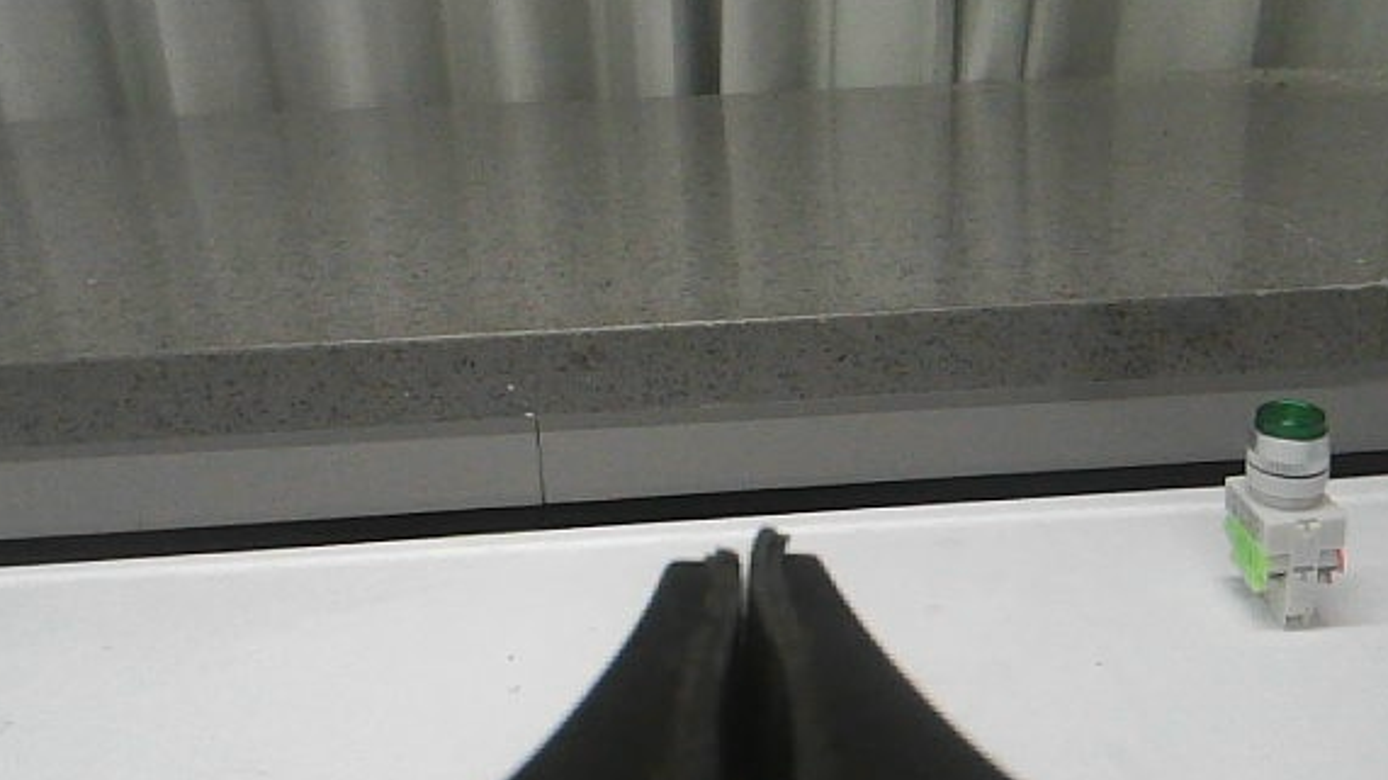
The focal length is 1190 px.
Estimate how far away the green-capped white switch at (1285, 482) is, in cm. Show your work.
Physical span ~ 8.4 cm
Endpoints: (1285, 399), (1285, 625)
Span in the image = 625 - 399 = 226 px
Distance from the camera = focal length * physical span / span in the image = 1190 * 8.4 / 226 = 44.2 cm
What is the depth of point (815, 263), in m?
0.578
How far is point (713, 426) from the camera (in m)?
0.536
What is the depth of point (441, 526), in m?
0.555
